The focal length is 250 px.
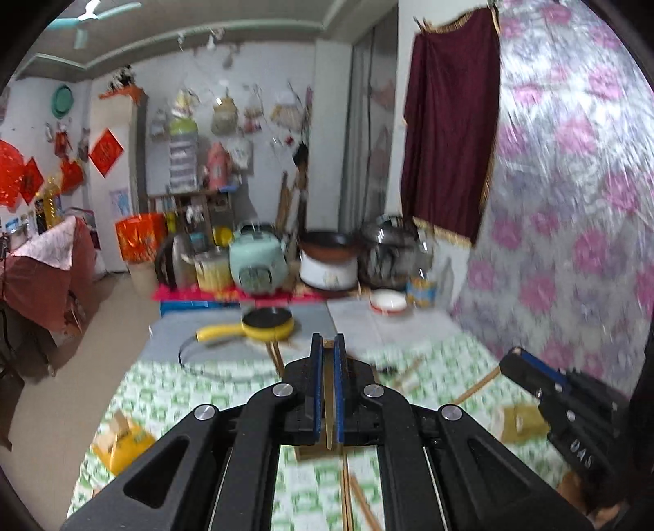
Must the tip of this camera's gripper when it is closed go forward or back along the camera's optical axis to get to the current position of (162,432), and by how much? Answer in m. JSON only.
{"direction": "forward", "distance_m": 0.202}

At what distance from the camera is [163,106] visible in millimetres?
1542

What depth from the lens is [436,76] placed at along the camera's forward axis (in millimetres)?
740

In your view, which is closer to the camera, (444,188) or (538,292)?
(538,292)

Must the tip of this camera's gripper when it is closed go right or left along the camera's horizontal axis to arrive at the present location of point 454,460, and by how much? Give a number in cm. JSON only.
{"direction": "right", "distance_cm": 3.4}

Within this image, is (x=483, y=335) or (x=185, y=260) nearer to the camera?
(x=483, y=335)

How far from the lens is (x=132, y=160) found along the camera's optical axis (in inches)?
59.49

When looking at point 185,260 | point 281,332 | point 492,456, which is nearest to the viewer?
point 492,456

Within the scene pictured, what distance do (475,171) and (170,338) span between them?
3.430ft

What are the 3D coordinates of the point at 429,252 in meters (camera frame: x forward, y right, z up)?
(0.821, 0.351, 0.092)

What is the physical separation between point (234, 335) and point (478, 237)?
0.80 meters

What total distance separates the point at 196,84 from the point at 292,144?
1164mm

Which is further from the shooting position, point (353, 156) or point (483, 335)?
point (353, 156)

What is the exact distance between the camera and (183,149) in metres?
1.55

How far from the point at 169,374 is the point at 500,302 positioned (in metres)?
0.93

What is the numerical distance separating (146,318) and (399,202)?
1.72 meters

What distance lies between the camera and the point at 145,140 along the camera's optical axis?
164.6 cm

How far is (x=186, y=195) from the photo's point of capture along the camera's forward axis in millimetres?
1694

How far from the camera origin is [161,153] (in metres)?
1.77

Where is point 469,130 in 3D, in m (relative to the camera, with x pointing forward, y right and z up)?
(0.630, 0.469, 0.491)

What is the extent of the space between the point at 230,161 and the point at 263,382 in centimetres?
190.2

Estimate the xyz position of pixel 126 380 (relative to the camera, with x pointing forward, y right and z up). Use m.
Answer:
(0.433, -0.497, -0.251)

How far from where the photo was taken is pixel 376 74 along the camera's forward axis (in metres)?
1.78

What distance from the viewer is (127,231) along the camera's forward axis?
4.692 ft

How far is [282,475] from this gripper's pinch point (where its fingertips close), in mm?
339

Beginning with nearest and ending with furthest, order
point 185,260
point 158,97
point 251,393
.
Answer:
point 251,393
point 185,260
point 158,97

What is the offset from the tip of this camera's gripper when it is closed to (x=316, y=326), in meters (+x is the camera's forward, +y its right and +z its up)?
(0.629, -0.035, -0.112)
